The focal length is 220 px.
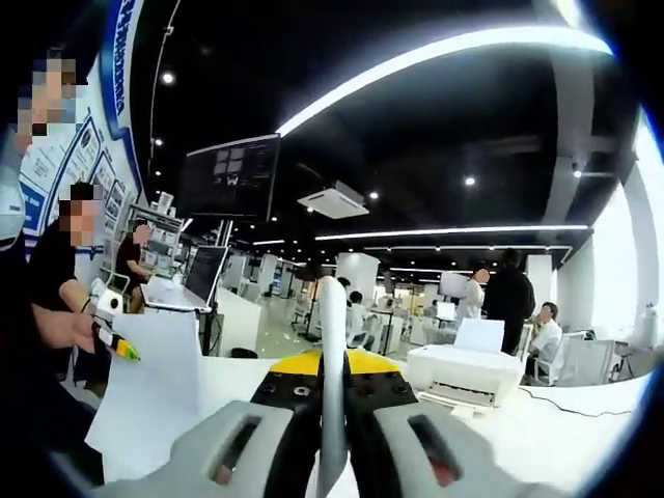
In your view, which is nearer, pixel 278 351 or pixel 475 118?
pixel 475 118

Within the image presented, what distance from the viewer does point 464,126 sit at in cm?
183.7

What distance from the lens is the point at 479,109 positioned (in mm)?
1531

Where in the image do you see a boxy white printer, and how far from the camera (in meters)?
(467, 371), 0.536 meters

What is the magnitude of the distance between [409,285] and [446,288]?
110.85 inches

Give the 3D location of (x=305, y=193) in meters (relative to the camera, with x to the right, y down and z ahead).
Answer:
(-0.468, -1.026, 3.680)

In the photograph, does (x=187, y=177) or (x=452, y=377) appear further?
(x=187, y=177)

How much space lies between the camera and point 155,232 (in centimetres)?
362.7

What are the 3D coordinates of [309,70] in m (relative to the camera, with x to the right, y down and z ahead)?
(-0.227, -1.815, 1.604)

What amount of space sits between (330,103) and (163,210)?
4311mm

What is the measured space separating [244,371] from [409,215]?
4173 millimetres

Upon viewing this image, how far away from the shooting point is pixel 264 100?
2.026 meters

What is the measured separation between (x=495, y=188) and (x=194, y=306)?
12.480ft

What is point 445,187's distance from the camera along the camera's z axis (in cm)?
302.8

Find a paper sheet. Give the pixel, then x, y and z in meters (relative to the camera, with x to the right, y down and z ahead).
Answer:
(333, 374), at (0.000, 0.052, 0.084)

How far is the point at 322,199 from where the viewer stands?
3544 millimetres

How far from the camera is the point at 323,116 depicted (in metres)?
2.237

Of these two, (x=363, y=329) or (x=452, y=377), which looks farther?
(x=363, y=329)

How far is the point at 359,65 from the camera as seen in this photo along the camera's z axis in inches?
58.62
